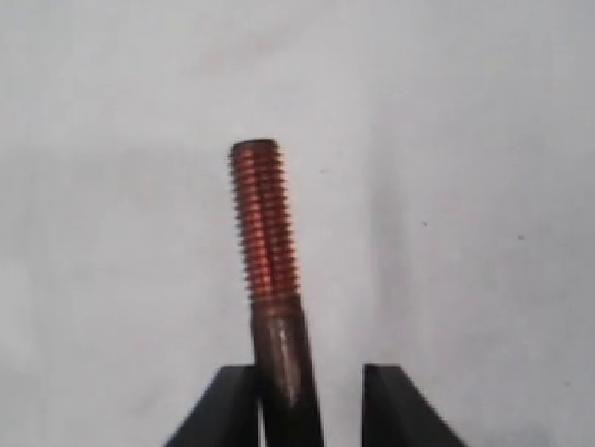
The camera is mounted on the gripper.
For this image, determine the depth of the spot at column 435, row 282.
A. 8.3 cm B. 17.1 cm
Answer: B
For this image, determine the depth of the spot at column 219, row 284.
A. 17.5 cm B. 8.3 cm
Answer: A
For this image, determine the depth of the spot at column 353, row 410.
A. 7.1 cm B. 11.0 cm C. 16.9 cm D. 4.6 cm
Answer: C
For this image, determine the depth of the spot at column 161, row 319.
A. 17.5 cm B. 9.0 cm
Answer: A
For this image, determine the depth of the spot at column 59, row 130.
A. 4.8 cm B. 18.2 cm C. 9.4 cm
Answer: B
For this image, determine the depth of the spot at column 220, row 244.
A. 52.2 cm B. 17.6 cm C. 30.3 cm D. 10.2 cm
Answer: B
